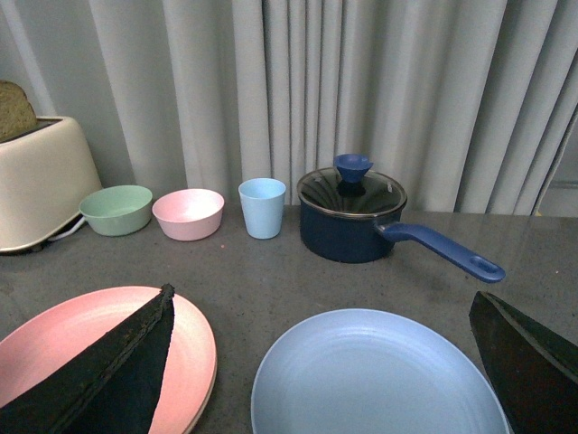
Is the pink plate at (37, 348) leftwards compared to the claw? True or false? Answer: True.
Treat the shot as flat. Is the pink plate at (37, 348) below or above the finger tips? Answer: Below.
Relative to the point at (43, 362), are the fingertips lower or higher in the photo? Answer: Higher.
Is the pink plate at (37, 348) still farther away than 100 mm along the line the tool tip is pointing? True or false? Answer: True.
